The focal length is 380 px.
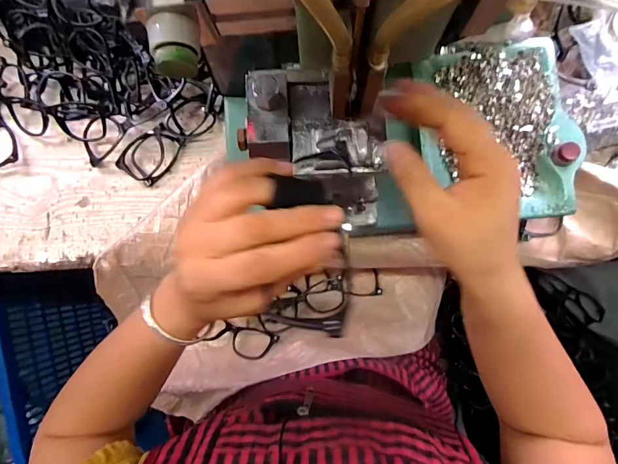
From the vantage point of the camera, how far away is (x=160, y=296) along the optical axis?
29.9 cm

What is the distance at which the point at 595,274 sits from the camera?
71.1 cm

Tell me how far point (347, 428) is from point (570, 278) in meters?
0.631

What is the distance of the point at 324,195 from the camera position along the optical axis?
13.78 inches

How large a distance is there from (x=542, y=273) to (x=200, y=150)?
0.638 m

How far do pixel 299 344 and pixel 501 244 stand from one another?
335 millimetres

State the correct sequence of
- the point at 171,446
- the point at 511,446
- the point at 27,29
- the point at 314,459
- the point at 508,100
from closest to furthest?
the point at 314,459 < the point at 171,446 < the point at 511,446 < the point at 508,100 < the point at 27,29

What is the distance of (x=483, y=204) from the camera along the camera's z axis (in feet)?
0.748

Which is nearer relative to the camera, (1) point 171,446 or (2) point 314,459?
(2) point 314,459

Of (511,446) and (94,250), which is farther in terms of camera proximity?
(94,250)

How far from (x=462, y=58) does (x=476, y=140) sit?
227 mm

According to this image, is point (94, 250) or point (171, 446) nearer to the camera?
point (171, 446)

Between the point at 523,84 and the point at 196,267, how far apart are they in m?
0.375

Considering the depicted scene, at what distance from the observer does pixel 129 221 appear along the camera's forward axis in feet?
1.547

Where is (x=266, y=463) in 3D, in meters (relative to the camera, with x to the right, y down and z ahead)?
(-0.031, 0.172, 0.280)

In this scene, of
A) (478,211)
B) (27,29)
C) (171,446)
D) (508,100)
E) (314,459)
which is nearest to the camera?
(478,211)

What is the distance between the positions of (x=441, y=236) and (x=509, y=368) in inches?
6.47

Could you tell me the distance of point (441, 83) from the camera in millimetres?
407

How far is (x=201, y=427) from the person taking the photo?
32.7cm

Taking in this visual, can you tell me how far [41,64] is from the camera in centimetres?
47.3

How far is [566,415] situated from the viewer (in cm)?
31.6

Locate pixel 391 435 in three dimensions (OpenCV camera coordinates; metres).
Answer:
(0.065, 0.159, 0.296)

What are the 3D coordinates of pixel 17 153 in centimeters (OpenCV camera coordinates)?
(-37.3, -10.0, 48.2)
